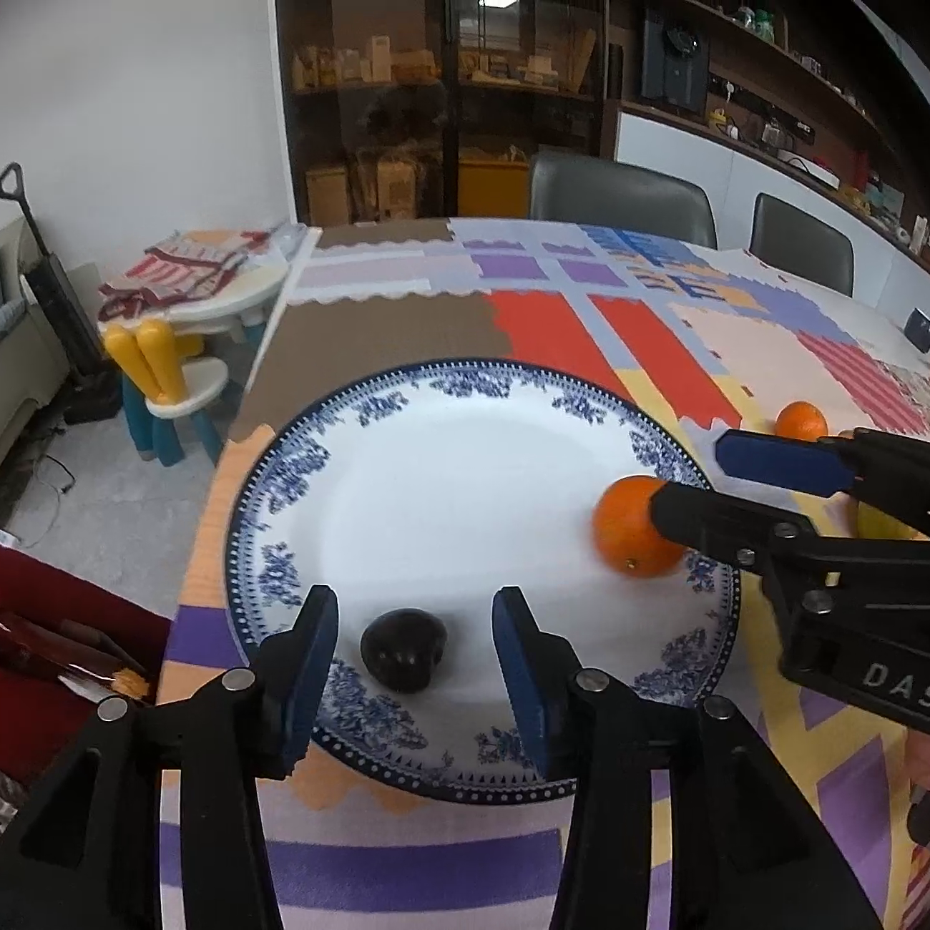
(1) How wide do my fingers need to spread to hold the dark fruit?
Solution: 2.6 cm
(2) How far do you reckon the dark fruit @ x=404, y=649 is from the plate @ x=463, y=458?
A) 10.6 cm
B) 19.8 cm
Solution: A)
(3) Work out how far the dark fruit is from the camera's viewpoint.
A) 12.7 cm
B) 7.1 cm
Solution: A)
